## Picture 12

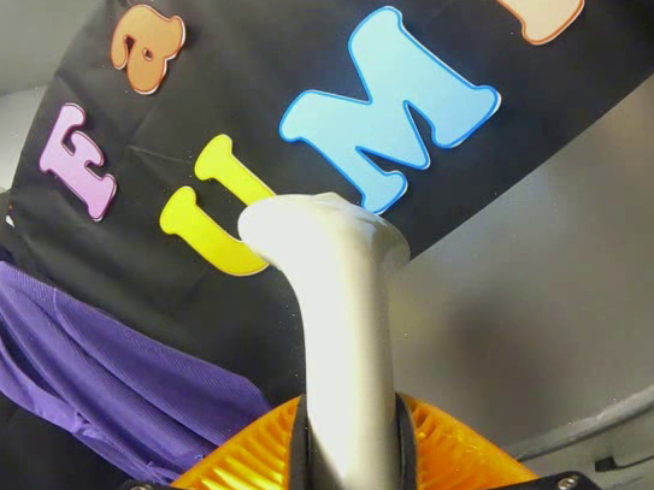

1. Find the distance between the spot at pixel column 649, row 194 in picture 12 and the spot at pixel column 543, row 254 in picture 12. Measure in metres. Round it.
0.11
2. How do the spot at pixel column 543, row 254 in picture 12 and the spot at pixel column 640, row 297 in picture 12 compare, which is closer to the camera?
spot at pixel column 640, row 297 in picture 12
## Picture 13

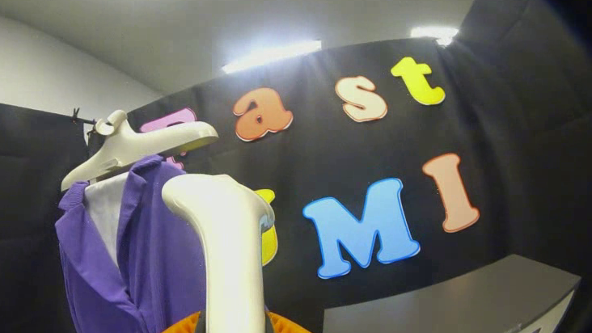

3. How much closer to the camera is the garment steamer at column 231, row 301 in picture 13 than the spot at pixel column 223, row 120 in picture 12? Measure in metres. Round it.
0.71
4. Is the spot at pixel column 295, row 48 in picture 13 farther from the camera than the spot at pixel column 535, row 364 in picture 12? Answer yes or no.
Yes.
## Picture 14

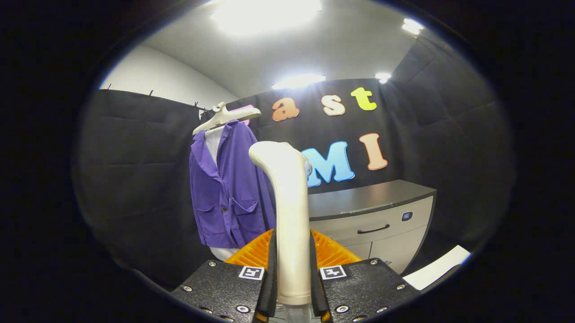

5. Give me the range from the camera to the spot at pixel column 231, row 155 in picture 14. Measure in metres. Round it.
0.52
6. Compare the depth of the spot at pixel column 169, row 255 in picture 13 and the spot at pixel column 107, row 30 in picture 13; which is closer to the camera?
spot at pixel column 169, row 255 in picture 13
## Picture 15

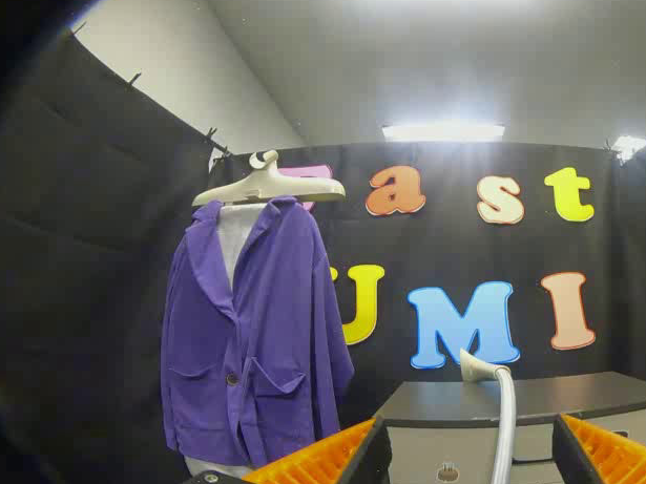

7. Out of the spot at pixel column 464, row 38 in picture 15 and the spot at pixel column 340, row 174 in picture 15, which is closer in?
spot at pixel column 340, row 174 in picture 15
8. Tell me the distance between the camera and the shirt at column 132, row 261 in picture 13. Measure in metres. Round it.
0.32
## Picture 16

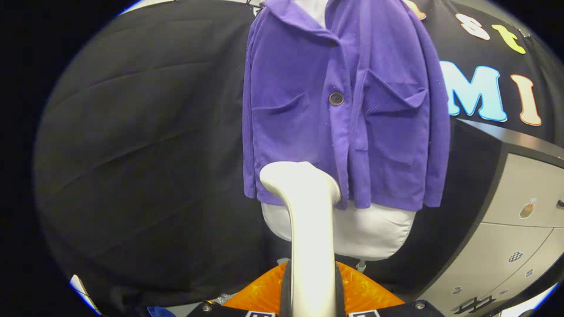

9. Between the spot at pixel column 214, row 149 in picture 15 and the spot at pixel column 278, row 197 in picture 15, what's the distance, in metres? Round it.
1.24
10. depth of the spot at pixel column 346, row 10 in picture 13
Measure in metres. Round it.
2.37
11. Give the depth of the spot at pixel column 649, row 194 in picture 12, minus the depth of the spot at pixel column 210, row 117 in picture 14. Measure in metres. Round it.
-1.06
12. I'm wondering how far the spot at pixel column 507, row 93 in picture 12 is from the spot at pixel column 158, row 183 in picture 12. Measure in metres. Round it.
0.82
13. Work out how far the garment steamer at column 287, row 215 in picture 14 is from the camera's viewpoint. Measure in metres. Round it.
0.12
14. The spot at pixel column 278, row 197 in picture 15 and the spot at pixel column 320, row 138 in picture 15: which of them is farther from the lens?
spot at pixel column 320, row 138 in picture 15
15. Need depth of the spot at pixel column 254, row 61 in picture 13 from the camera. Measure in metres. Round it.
2.98
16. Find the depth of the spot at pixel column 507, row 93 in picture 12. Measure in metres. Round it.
0.58
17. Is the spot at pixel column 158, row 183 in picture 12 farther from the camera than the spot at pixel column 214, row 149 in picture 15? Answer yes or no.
No.
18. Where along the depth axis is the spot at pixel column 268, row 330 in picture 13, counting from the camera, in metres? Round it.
0.10
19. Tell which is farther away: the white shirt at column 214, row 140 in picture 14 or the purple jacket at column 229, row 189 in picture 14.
white shirt
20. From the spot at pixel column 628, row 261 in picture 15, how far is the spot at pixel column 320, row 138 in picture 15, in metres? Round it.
3.57
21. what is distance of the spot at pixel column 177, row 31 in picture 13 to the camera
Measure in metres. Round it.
2.15
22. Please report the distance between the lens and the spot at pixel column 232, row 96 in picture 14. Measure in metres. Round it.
2.96
